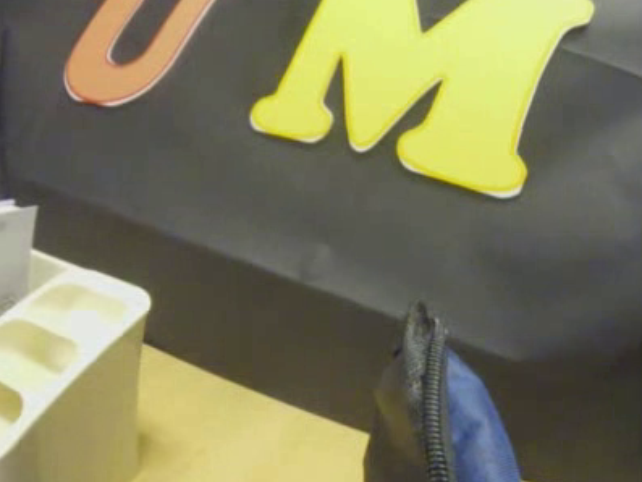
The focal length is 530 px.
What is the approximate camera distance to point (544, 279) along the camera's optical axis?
1.713ft

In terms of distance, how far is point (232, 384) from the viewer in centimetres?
71.7

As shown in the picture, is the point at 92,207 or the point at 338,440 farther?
the point at 92,207

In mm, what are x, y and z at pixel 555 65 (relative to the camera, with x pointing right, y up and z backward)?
(238, 238, -533)

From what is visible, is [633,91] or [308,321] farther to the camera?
[308,321]

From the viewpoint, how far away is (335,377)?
0.64 m

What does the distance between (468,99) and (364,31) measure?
0.18 metres

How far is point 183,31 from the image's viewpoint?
0.75m

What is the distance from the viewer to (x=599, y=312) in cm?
49.3

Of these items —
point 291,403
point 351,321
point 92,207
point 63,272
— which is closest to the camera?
point 63,272

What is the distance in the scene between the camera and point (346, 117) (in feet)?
2.09

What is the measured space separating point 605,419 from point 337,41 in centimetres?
62.1

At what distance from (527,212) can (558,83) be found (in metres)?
0.17

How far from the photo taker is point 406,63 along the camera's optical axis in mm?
606

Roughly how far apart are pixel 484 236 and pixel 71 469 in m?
0.47

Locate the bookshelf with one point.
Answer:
(34, 421)

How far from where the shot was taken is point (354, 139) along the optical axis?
2.066ft

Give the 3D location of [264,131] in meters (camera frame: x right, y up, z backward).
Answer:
(-0.080, 0.162, -0.681)
